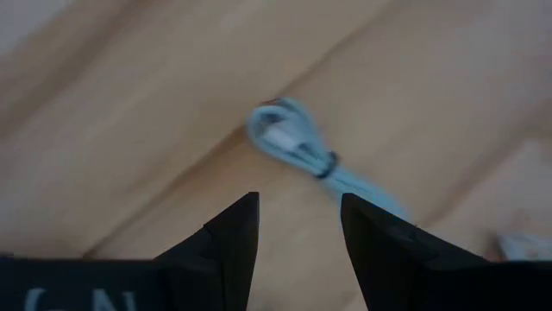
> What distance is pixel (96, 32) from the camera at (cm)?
13.0 centimetres
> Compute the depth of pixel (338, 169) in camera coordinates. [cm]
16.1 centimetres
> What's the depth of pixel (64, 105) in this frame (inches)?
5.2 inches
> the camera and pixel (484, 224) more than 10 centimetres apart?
yes
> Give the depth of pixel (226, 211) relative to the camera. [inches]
3.4 inches
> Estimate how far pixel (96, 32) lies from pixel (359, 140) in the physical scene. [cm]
14.9 centimetres
